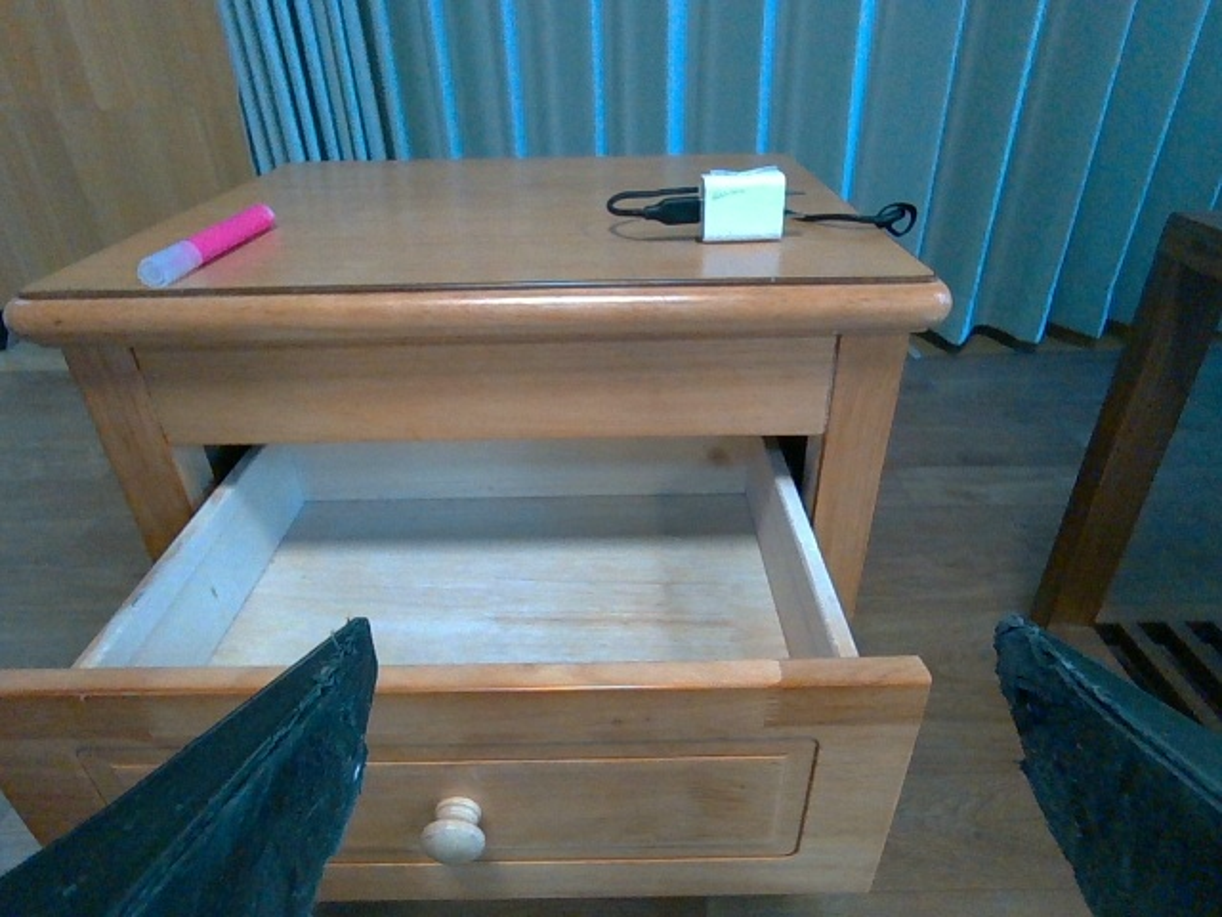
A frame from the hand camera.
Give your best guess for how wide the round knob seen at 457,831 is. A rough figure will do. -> 2 centimetres
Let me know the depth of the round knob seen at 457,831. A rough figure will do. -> 30 centimetres
